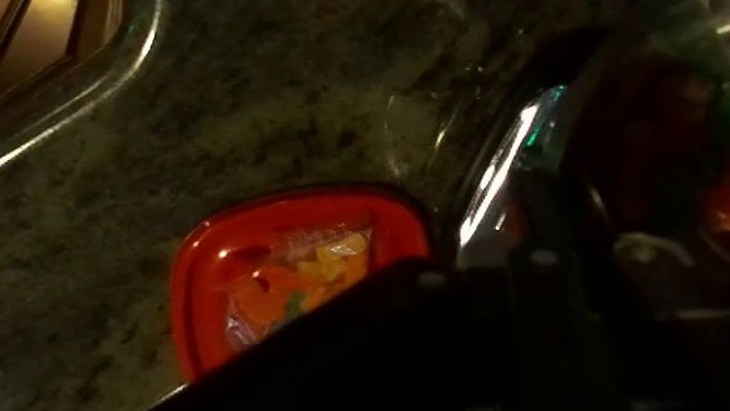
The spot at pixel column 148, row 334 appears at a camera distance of 48.9cm.
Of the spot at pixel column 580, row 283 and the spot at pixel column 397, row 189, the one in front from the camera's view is the spot at pixel column 580, row 283.
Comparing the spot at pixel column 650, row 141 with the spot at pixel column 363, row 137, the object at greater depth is the spot at pixel column 363, row 137.
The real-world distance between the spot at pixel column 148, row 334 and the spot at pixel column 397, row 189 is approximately 17.1cm.
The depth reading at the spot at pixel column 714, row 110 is 19.8cm.
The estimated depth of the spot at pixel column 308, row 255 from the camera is 46.9cm.
